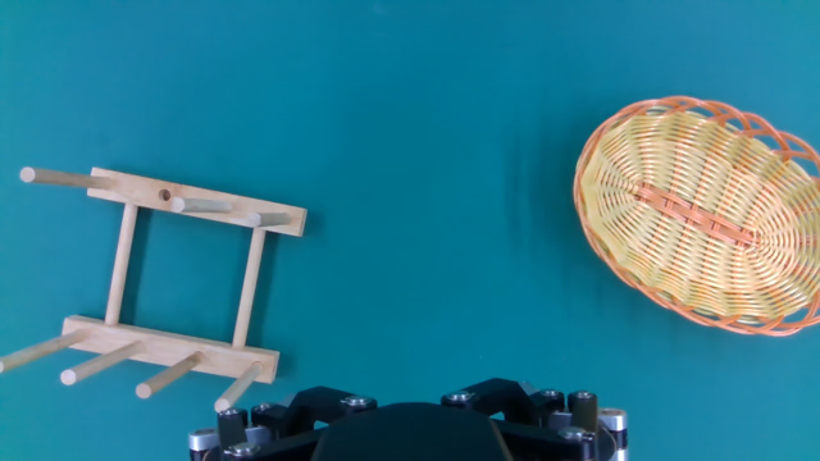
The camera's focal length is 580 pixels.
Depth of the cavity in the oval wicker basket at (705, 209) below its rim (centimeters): 2.8 centimeters
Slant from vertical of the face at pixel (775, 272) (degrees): 74 deg
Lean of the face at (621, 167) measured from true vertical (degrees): 82 deg
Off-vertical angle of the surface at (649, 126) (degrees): 51 deg
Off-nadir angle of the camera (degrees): 1 deg
